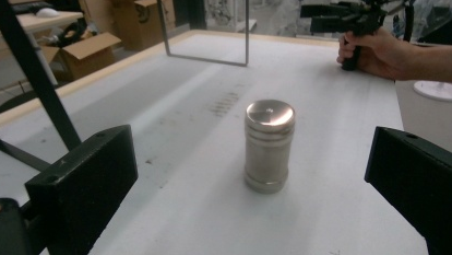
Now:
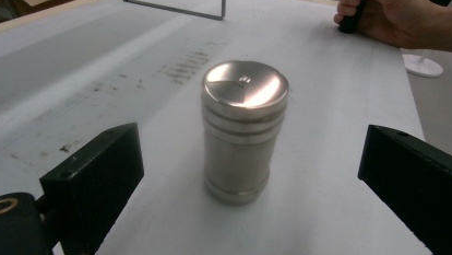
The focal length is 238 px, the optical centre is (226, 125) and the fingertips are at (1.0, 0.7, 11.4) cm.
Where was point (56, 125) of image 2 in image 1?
[139, 147]
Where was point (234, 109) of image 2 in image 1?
[265, 126]
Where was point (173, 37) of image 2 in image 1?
[210, 82]
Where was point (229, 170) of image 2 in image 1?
[262, 165]
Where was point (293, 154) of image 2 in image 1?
[305, 162]
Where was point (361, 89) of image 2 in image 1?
[359, 114]
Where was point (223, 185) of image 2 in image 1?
[257, 177]
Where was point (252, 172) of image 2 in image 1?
[276, 167]
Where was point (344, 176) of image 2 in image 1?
[343, 175]
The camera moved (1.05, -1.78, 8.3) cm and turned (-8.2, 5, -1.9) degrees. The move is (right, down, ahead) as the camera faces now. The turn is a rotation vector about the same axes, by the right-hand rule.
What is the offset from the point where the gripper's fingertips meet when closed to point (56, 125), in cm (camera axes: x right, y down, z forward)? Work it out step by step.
Same point in image 1: (139, 147)
Lens distortion: small
Without the rotation = (139, 147) rotated by (8.2, -5, 1.9) degrees = (115, 110)
Shift in x = 115 - 56 = 59 px
Pixels from centre = 115 - 226 = -111 px
Depth = (focal length * move right - pixels from centre * move ahead) / shift = (238 * 1.05 - (-111) * 8.3) / 59 = (249.9 - (-921.3)) / 59 = 1171.2 / 59 = 19.9 cm
Right of the camera ~ -14.4 cm
Down from the camera ~ 0.0 cm
Offset = (right, down, depth) - fingertips = (-14.4, 0.0, 19.9) - (1.0, 0.7, 11.4) = (-15.4, -0.7, 8.5) cm
Between the fingers? no
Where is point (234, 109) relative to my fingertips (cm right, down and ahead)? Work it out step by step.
Same point in image 1: (265, 126)
Lens distortion: small
Without the rotation = (265, 126) rotated by (8.2, -5, 1.9) degrees = (245, 93)
Shift in y = 93 - 109 = -16 px
Pixels from centre = 93 - 125 = -32 px
Depth = (focal length * move down - pixels from centre * move ahead) / shift = (238 * (-1.78) - (-32) * 8.3) / (-16) = (-423.64 - (-265.6)) / (-16) = -158.04 / (-16) = 9.9 cm
Right of the camera = (x - centre x) * depth / focal length = (234 - 226) * 9.9 / 238 = 0.3 cm
Down from the camera = (y - centre y) * depth / focal length = (109 - 125) * 9.9 / 238 = -0.7 cm
Offset = (right, down, depth) - fingertips = (0.3, -0.7, 9.9) - (1.0, 0.7, 11.4) = (-0.7, -1.4, -1.5) cm
Between the fingers? maybe
